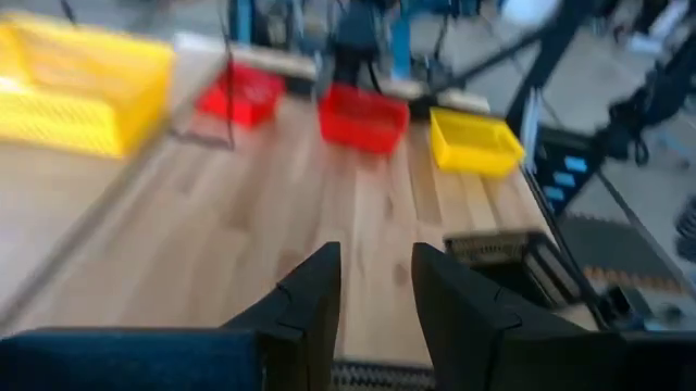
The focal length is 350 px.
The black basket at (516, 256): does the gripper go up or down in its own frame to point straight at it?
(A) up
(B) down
B
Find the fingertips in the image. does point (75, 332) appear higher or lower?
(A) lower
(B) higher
A
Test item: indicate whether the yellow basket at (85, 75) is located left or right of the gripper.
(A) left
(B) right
A
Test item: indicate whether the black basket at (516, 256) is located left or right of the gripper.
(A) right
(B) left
A
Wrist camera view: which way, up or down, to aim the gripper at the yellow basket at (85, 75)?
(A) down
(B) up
B
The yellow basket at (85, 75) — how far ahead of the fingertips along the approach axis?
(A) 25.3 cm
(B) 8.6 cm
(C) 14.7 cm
A
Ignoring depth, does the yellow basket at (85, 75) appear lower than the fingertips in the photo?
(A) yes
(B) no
B
